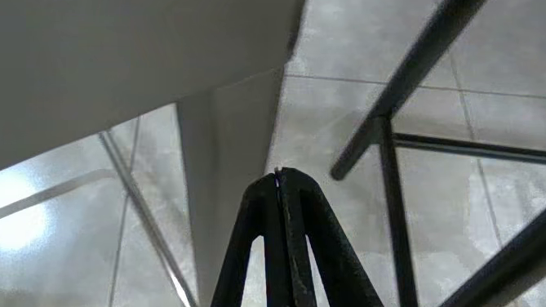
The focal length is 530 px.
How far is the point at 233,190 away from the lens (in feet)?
1.24

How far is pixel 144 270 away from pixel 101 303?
7.6cm

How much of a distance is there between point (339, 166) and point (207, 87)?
60.5 centimetres

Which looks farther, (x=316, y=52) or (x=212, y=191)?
(x=316, y=52)

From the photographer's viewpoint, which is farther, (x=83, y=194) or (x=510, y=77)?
(x=510, y=77)

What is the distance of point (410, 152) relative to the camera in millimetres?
959

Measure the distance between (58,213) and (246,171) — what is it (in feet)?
1.73

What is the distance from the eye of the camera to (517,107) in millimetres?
1077

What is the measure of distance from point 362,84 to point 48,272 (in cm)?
65.9

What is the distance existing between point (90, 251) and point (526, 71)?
934 millimetres

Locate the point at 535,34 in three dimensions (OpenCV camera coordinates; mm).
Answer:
(570, -255, 1216)

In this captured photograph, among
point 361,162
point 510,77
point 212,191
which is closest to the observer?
point 212,191

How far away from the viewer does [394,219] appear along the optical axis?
64.8cm

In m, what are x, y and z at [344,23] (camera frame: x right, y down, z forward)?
(0.145, -0.269, 1.145)

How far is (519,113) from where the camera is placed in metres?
1.07

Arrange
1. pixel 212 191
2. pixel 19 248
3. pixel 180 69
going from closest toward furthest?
pixel 180 69 → pixel 212 191 → pixel 19 248

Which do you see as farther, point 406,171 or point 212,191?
point 406,171

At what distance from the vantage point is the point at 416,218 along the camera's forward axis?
877mm

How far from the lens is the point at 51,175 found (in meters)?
0.82

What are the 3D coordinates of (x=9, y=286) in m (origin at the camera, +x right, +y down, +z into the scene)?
(-0.371, 0.185, 0.700)

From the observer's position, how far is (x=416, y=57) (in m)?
0.65

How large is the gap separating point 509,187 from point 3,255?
83.5 cm

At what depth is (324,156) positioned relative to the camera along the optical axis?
92.4 cm
